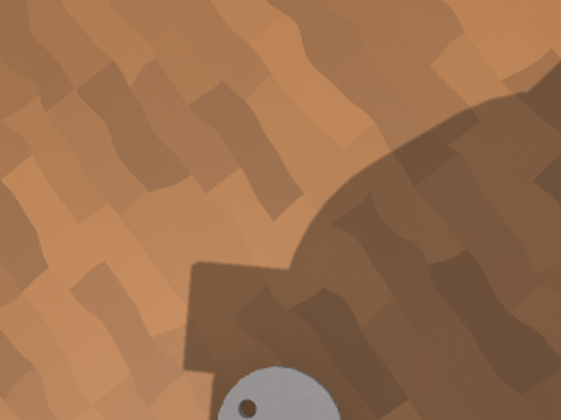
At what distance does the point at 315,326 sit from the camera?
0.167 m

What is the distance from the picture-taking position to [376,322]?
6.52 inches

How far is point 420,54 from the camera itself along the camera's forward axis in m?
0.172

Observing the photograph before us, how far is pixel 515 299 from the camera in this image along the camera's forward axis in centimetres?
16.3

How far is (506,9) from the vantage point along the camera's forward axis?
0.170 metres

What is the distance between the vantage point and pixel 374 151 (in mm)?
170
